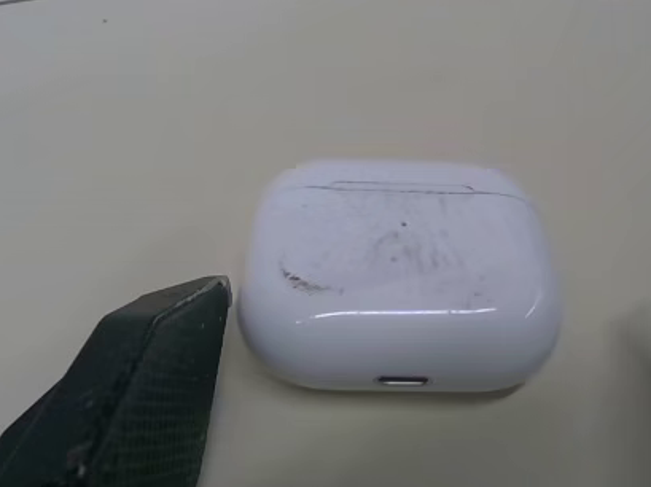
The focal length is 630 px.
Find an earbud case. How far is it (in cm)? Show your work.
Location: (398, 274)
Endpoints: (246, 272), (556, 280)
Span in pixels = sqrt((556 - 246)**2 + (280 - 272)**2) = 310 px
True span ~ 4.8 cm
Depth = focal length * true span / span in pixels = 630 * 4.8 / 310 = 9.8 cm
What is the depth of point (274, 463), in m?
0.095
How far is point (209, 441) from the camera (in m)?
0.096
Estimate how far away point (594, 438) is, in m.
0.100
